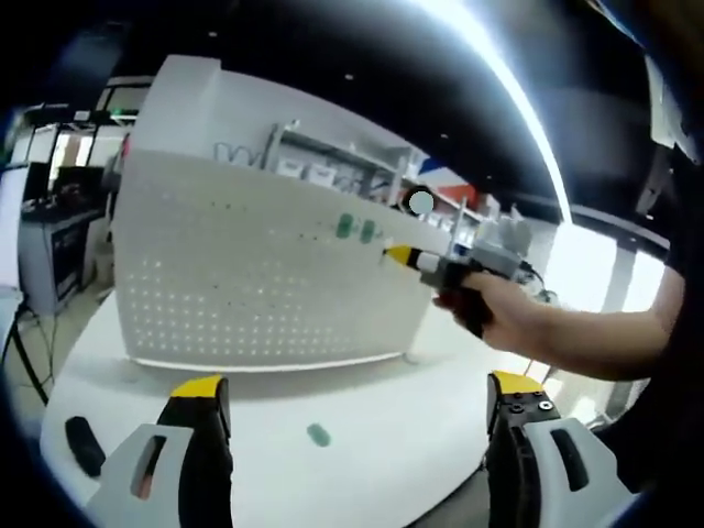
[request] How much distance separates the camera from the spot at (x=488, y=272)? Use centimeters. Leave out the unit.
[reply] 23.7
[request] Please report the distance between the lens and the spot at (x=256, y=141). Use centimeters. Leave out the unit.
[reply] 227.7
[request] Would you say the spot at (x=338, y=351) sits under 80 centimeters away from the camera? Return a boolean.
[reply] true
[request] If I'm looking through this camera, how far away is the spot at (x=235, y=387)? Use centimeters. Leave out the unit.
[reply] 34.6
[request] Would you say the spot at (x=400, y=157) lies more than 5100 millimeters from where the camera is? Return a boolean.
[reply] false
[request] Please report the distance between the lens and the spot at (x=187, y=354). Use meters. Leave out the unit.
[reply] 0.324
